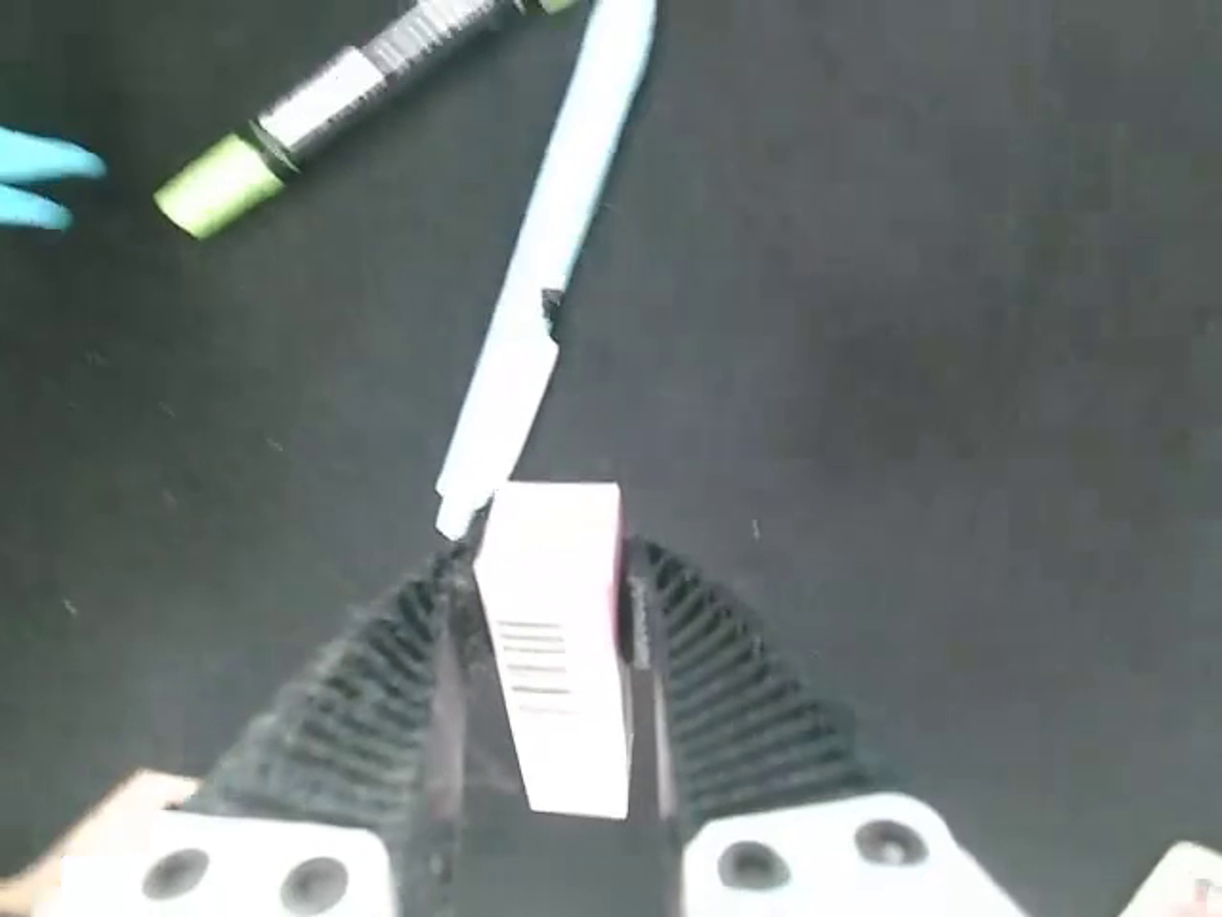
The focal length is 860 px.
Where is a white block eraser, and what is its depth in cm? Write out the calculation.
Pixel: (556, 652)
Edge pixels: (496, 653), (618, 648)
Span in pixels = sqrt((618 - 496)^2 + (653 - 648)^2) = 122 px
Actual span ≈ 1.7 cm
Distance from the camera = focal length * actual span / span in pixels = 860 * 1.7 / 122 = 12.0 cm
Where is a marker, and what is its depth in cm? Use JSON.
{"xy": [327, 106], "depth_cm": 20.9}
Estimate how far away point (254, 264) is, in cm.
21.9
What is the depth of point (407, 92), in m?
0.214
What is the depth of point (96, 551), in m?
0.232
